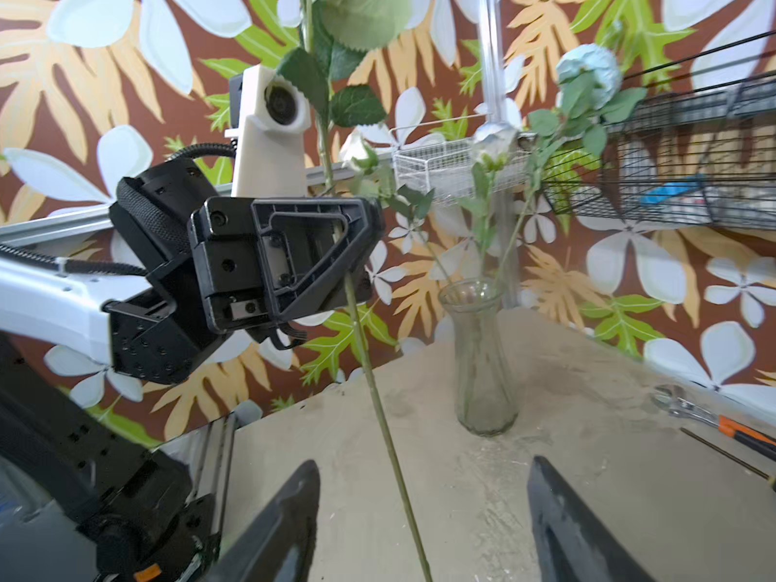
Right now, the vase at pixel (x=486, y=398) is 419 mm from the gripper tips.
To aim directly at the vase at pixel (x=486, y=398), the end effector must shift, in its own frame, down.
